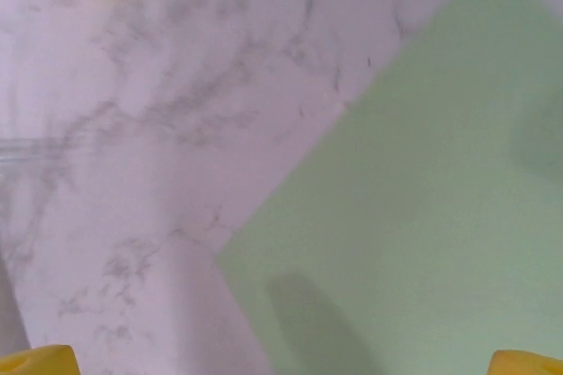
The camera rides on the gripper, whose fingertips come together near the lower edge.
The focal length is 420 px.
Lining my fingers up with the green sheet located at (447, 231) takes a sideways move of 2.3 in to the right.
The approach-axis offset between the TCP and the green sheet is 2.7 in.
